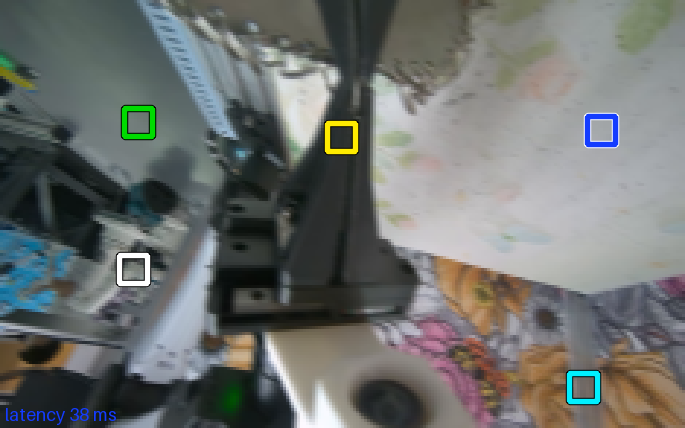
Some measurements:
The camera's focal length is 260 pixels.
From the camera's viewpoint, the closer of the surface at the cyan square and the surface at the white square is the surface at the cyan square.
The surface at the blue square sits 251 mm from the camera.
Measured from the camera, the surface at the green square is 479 mm away.
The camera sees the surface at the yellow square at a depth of 102 mm.
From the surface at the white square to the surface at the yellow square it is 1302 mm.
